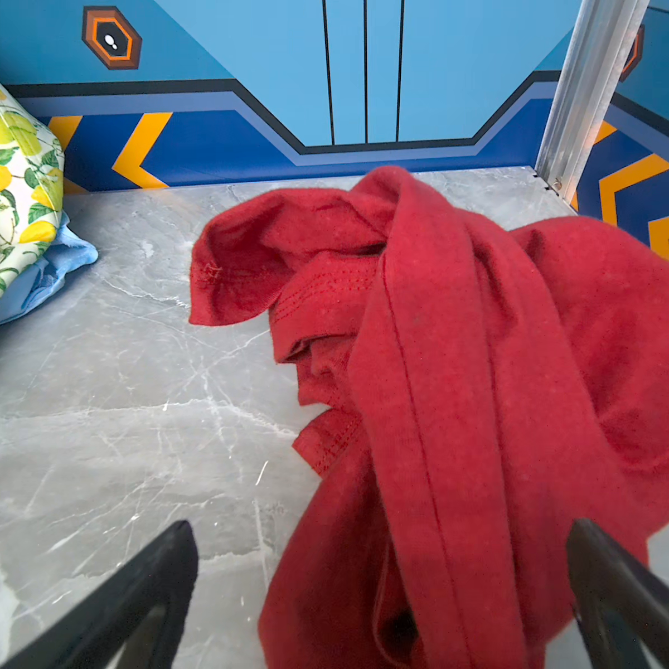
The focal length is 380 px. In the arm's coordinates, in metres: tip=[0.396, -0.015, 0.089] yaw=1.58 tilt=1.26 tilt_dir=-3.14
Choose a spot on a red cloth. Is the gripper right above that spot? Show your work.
Red cloth: pixel (518, 365)
Spot straight below the gripper: (376, 585)
Gap right in the picture ≈ 0.046 m
Gap up in the picture ≈ 0.047 m
Picture right, in the arm's axes = (cos(yaw), sin(yaw)) = (cos(1.58), sin(1.58)) = (-0.009, 1.000)
Picture up, in the arm's axes = (-sin(yaw), cos(yaw)) = (-1.000, -0.009)
Move = gap right · picture right + gap up · picture up = 0.046 · (-0.009, 1.000) + 0.047 · (-1.000, -0.009) = (-0.047, 0.046) m
New position = tip + move = (0.396, -0.015) + (-0.047, 0.046) = (0.349, 0.031) m
Length of the move = √((-0.047)² + 0.046²) = 0.066 m
Lined up (within 0.02 m)? 0.066 ≥ 0.02, so no
